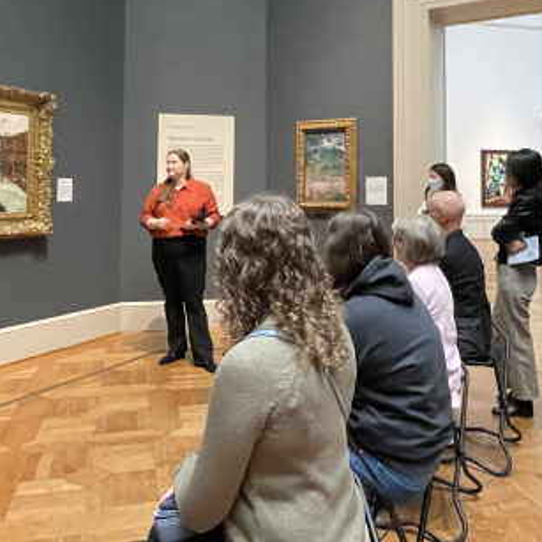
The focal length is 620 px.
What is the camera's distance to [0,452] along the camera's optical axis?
3494mm

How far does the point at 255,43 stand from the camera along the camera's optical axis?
20.8ft

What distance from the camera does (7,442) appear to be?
3.64 m

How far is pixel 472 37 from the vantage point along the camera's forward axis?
14.4 meters

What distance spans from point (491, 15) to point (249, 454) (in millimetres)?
5461

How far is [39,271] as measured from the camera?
547cm

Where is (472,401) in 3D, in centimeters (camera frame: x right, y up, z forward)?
(135, -85, 436)

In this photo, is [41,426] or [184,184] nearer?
[41,426]

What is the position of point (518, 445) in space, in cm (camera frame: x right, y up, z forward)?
(136, -94, 362)

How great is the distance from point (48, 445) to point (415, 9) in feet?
15.3

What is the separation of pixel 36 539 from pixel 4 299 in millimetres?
2917

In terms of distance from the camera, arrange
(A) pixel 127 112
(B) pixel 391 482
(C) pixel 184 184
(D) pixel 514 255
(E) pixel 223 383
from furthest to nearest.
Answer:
(A) pixel 127 112 > (C) pixel 184 184 > (D) pixel 514 255 > (B) pixel 391 482 > (E) pixel 223 383

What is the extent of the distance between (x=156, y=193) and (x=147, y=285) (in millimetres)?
1442

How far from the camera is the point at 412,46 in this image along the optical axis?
18.2ft

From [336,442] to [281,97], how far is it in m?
5.41

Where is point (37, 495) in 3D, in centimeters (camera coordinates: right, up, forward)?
(-106, -99, 303)

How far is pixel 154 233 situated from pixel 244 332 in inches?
152

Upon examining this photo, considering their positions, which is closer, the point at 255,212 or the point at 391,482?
the point at 255,212

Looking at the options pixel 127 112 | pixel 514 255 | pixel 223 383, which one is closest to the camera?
pixel 223 383

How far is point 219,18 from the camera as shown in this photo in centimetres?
620

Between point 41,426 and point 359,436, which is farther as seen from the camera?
point 41,426

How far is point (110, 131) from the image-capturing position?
6.05 m

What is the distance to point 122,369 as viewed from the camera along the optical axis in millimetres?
5103
